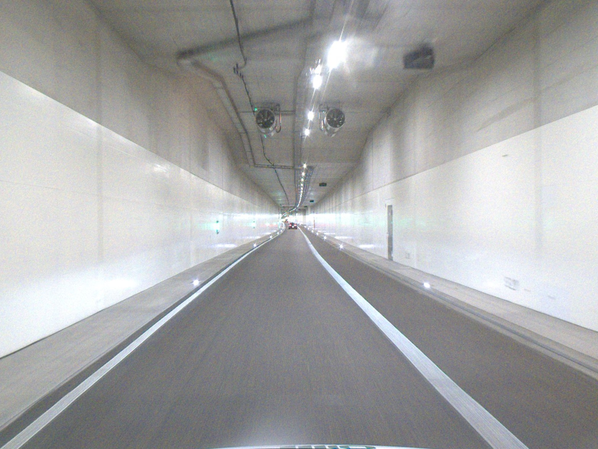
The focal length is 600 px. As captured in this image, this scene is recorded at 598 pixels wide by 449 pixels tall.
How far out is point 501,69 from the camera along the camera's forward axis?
39.6 ft

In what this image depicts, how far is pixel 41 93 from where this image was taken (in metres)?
7.70

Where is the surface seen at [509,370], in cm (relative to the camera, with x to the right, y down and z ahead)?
(221, 146, 635)

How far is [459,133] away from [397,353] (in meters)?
8.97

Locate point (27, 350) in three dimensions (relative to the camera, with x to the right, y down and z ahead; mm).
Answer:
(-3161, 1399, 7022)

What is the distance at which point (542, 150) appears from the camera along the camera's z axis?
10.3 metres

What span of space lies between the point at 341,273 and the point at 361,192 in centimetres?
1741

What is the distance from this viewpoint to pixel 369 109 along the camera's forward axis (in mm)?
25605

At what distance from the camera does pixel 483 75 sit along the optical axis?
13087 millimetres

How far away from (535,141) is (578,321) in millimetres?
3321

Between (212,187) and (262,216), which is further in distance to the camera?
(262,216)

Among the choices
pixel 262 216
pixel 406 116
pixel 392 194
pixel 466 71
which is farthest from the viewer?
pixel 262 216

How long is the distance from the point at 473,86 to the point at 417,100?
5916mm

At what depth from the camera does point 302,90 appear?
20724 mm

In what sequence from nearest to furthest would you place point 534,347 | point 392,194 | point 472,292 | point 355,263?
point 534,347 < point 472,292 < point 355,263 < point 392,194

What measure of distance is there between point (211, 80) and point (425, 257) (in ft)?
27.5

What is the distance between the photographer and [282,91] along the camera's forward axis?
2140 cm

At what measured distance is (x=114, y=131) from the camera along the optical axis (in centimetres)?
1109

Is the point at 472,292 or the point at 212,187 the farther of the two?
the point at 212,187

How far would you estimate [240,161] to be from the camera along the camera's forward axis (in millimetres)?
36123

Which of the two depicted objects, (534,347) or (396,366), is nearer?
(396,366)

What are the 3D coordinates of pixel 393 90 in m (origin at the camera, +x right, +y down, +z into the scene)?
(3.45, -4.64, 21.94)

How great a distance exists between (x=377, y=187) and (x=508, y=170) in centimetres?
1705
